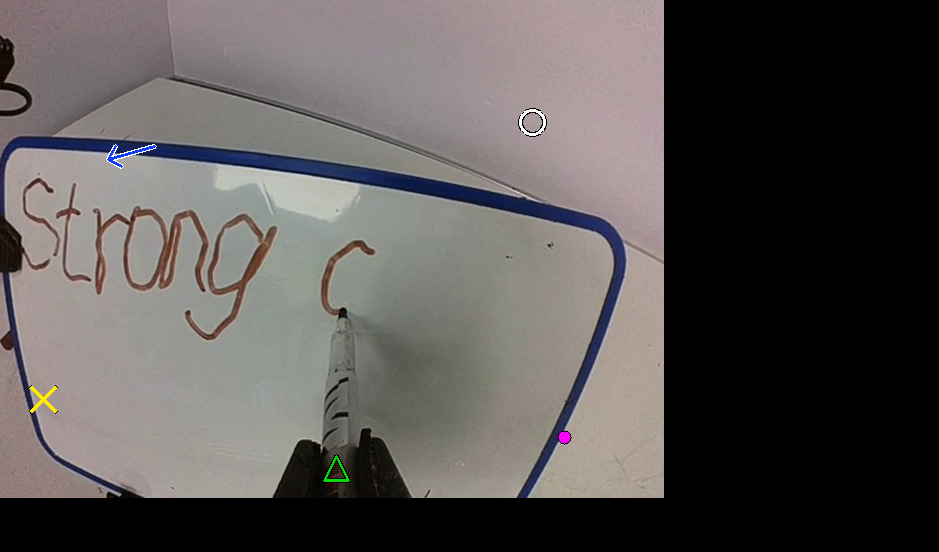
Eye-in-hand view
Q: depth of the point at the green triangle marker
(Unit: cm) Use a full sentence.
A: The point at the green triangle marker appears at a camera distance of 7.9 cm.
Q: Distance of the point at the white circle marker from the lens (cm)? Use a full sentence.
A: The point at the white circle marker has a depth from the camera of 45.7 cm.
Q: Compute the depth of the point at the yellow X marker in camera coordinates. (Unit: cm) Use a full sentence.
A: The point at the yellow X marker is at a depth of 18.4 cm.
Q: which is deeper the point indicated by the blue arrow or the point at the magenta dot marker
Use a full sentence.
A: Of the point indicated by the blue arrow and the point at the magenta dot marker, the more remote from the camera is the point at the magenta dot marker.
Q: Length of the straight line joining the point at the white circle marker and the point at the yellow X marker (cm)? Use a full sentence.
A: The point at the white circle marker and the point at the yellow X marker sit about 57.5 cm from each other.
